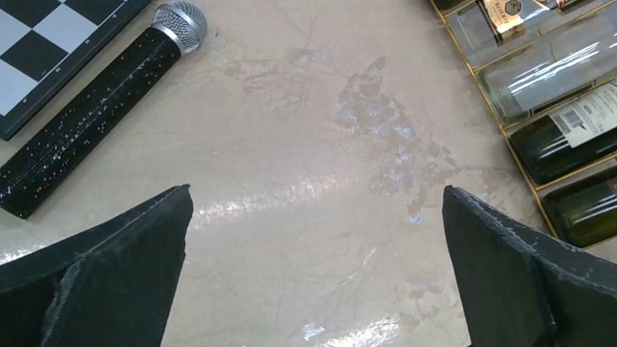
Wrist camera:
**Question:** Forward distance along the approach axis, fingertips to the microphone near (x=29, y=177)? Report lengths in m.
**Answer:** 0.098 m.

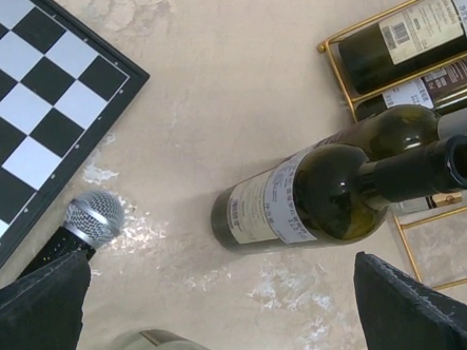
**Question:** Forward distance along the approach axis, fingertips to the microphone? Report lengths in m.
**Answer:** 0.158 m.

